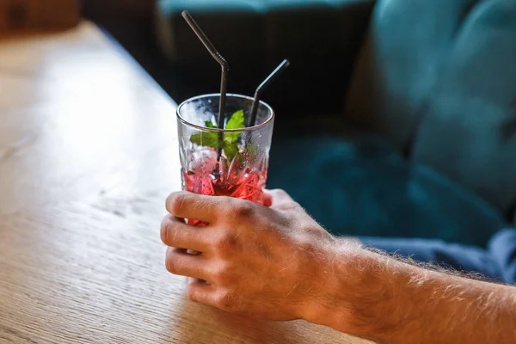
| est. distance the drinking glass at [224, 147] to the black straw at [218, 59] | 7.4cm |
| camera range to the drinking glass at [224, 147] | 65.8cm |
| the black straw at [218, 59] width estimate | 0.6cm |
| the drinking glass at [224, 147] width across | 8.2cm |
